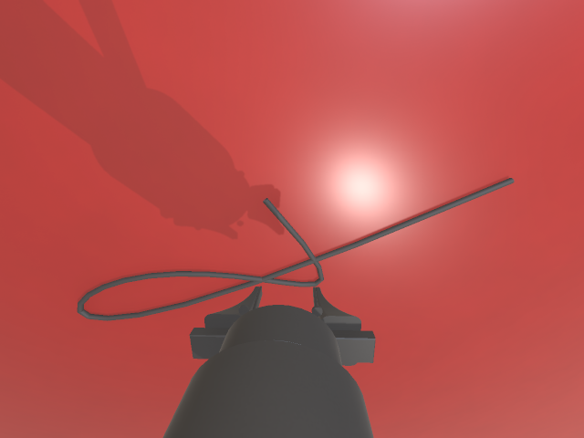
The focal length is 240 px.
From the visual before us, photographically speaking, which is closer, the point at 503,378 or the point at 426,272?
the point at 426,272

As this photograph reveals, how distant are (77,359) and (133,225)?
18.9 cm

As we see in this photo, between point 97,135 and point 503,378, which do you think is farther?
point 503,378

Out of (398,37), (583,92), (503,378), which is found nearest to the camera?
(398,37)

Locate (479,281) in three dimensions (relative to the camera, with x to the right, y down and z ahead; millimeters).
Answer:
(193, 64, 248)

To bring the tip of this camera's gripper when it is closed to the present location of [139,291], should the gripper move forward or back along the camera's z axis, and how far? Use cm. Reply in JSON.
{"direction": "forward", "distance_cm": 5.2}

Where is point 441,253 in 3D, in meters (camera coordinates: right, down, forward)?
(0.140, 0.032, 0.226)

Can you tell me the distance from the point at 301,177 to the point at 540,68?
0.564 feet

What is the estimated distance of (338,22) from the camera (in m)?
0.139

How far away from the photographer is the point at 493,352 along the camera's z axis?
31.1cm

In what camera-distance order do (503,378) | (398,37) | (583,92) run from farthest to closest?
(503,378), (583,92), (398,37)

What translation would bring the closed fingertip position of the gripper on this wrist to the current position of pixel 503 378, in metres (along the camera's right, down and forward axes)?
(0.304, 0.177, 0.176)

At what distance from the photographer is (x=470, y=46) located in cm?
15.0

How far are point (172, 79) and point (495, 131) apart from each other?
0.735 ft

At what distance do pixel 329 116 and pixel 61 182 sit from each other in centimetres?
19.2

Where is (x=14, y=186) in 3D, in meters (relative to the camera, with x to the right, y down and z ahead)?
(-0.193, -0.022, 0.167)

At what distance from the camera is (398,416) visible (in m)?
0.372

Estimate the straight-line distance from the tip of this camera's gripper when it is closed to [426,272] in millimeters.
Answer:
151

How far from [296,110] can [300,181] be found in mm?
49

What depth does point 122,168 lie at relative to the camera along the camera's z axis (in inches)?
6.59

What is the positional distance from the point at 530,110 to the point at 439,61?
0.082 meters

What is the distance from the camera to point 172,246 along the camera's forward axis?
0.200 m

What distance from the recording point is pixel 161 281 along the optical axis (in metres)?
0.215

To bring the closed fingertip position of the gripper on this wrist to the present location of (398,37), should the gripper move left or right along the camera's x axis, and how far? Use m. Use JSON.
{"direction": "right", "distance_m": 0.067}

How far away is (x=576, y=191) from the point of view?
205 mm

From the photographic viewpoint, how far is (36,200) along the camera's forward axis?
0.173 m

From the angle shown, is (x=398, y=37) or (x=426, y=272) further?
(x=426, y=272)
